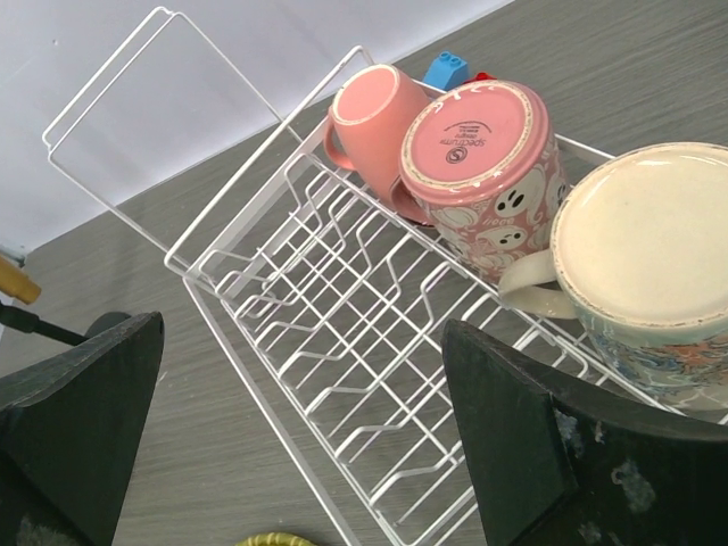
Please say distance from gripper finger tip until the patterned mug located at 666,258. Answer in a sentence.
It's 13.2 centimeters.
